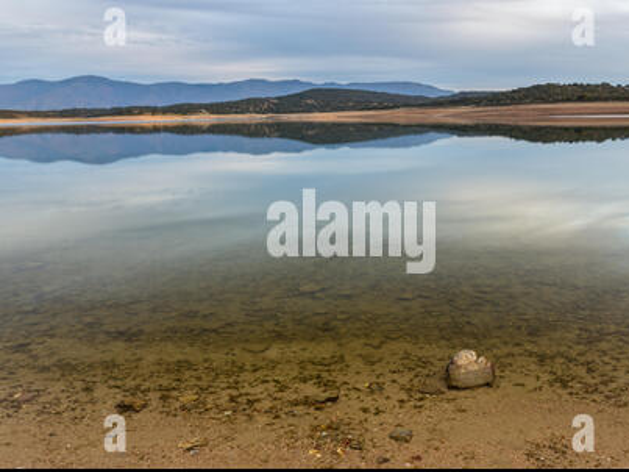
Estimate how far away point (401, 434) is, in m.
5.758
